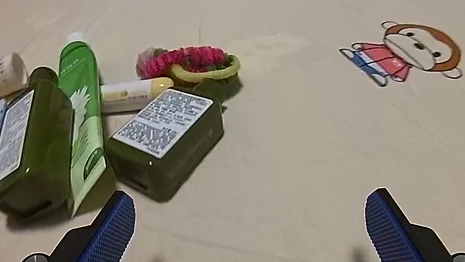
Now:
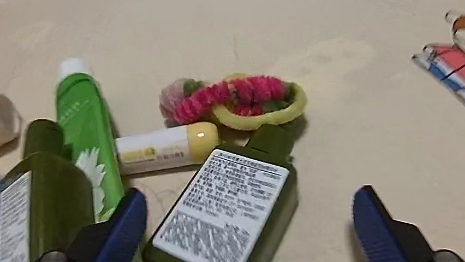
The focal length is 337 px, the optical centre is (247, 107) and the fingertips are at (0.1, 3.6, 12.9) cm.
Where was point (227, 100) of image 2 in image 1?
[182, 61]
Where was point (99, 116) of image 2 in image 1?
[91, 71]
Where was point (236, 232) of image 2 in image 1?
[169, 131]
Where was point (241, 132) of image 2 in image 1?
[189, 83]
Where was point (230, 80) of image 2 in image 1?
[185, 47]
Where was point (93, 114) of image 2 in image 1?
[87, 69]
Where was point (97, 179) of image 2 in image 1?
[83, 104]
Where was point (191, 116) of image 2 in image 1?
[156, 71]
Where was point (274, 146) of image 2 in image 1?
[209, 91]
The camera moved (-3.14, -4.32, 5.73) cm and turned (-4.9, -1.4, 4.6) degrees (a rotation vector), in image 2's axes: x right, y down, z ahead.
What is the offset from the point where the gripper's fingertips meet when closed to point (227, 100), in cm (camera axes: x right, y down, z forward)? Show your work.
In image 1: (182, 61)
Lens distortion: small
Corrected for the turn = (182, 61) rotated by (4.9, 1.4, -4.6) degrees = (185, 37)
Parallax in y = 37 - 100 = -63 px
Pixels from centre = 37 - 107 = -70 px
Depth = (focal length * move down - pixels from centre * move ahead) / parallax = (337 * (-4.32) - (-70) * 5.73) / (-63) = (-1455.84 - (-401.1)) / (-63) = -1054.74 / (-63) = 16.7 cm
Right of the camera = (x - centre x) * depth / focal length = (227 - 247) * 16.7 / 337 = -1.0 cm
Down from the camera = (y - centre y) * depth / focal length = (100 - 107) * 16.7 / 337 = -0.3 cm
From the fingertips = (right, down, depth) - fingertips = (-1.0, -0.3, 16.7) - (0.1, 3.6, 12.9) = (-1.1, -3.9, 3.8) cm
Between the fingers? no
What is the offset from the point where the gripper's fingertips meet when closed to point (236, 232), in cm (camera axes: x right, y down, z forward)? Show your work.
In image 1: (169, 131)
Lens distortion: small
Corrected for the turn = (169, 131) rotated by (4.9, 1.4, -4.6) degrees = (179, 108)
Parallax in y = 108 - 232 = -124 px
Pixels from centre = 108 - 107 = 1 px
Depth = (focal length * move down - pixels from centre * move ahead) / parallax = (337 * (-4.32) - 1 * 5.73) / (-124) = (-1455.84 - 5.73) / (-124) = -1461.57 / (-124) = 11.8 cm
Right of the camera: about -0.4 cm
Down from the camera: about 4.6 cm
From the fingertips = (right, down, depth) - fingertips = (-0.4, 4.6, 11.8) - (0.1, 3.6, 12.9) = (-0.5, 1.0, -1.1) cm
Between the fingers? yes
